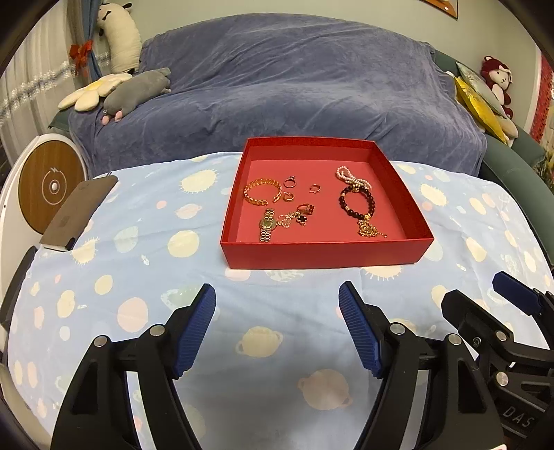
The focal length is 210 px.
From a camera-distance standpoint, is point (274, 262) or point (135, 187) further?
point (135, 187)

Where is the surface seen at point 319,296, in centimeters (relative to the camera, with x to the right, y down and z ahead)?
(4.4, 6.8, 21.8)

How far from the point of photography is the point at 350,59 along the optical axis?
2.783 ft

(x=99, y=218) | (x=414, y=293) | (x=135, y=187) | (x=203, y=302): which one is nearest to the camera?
(x=203, y=302)

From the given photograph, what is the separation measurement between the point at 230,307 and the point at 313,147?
1.003 ft

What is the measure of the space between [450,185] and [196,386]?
0.564 meters

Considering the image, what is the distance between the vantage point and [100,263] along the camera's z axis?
0.238 metres

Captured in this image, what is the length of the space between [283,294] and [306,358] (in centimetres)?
7.2

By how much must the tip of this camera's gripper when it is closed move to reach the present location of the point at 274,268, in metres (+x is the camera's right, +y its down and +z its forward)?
(-0.004, 0.006, 0.108)

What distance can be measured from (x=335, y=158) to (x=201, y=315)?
0.374m

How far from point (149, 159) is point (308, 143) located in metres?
0.787

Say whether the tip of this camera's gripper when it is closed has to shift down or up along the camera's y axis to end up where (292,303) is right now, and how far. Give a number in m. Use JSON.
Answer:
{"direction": "down", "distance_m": 0.039}

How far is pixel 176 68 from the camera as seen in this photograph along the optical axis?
0.942 meters

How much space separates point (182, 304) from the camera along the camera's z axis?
21.0 cm

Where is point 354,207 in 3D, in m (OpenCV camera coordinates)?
(0.114, -0.038, 0.306)

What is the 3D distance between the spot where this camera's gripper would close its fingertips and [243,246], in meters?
0.087

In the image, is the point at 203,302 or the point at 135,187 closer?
the point at 203,302

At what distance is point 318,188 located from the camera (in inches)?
13.17

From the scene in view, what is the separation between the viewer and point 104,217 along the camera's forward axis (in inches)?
11.85

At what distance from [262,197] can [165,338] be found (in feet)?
0.890

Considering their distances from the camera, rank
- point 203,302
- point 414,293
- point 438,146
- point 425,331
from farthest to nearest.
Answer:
1. point 438,146
2. point 414,293
3. point 425,331
4. point 203,302

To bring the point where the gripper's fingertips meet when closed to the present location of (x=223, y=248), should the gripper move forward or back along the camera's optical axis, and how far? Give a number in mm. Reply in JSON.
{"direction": "forward", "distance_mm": 81}

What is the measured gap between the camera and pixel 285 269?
0.241m

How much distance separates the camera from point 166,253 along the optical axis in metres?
0.254

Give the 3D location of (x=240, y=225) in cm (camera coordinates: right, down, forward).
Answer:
(-5.1, -1.0, 28.4)

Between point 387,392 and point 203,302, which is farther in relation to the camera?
point 203,302

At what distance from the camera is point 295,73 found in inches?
34.72
